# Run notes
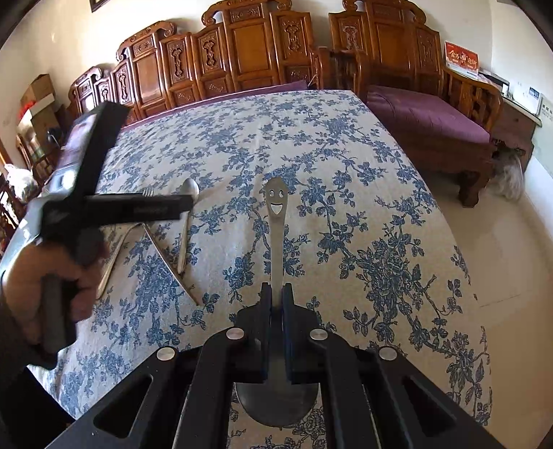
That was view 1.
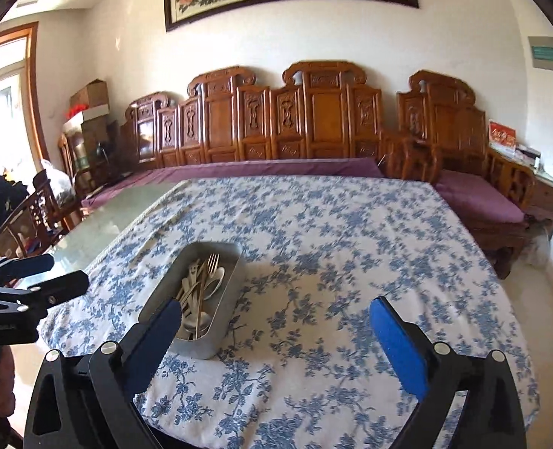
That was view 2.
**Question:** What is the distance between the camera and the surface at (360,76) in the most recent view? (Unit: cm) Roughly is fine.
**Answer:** About 115 cm.

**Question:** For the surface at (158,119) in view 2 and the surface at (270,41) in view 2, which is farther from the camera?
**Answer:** The surface at (158,119) in view 2.

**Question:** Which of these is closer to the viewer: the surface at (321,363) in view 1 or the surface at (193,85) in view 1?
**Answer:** The surface at (321,363) in view 1.

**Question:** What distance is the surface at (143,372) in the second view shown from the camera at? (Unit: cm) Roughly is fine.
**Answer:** About 7 cm.

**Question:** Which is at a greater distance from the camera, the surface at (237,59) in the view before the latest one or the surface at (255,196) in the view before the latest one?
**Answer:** The surface at (237,59) in the view before the latest one.

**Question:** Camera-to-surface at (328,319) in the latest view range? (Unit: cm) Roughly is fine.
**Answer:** About 32 cm.

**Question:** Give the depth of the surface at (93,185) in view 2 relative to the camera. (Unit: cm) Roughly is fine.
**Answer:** About 145 cm.

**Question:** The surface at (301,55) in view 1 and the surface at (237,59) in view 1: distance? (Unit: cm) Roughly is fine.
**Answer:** About 36 cm.

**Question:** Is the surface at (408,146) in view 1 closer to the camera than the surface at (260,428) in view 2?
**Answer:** No.

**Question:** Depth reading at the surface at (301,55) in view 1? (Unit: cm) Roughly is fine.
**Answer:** About 97 cm.

